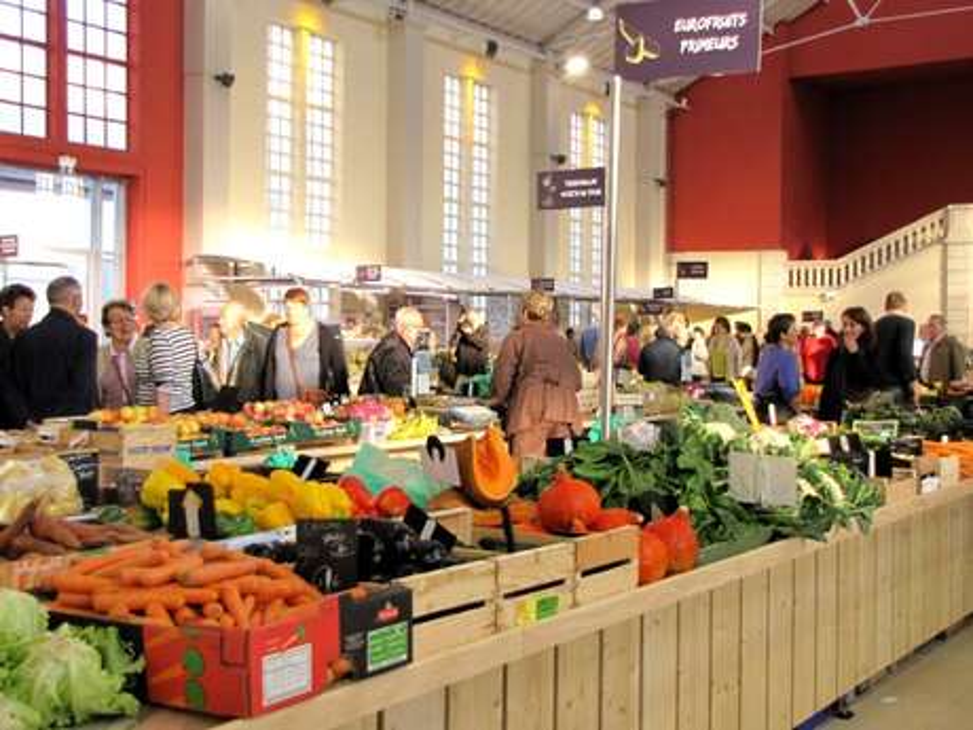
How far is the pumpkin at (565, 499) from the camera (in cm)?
359.6
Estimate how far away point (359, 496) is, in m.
3.46
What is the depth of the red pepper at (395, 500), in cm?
345.3
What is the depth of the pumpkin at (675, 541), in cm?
367.8
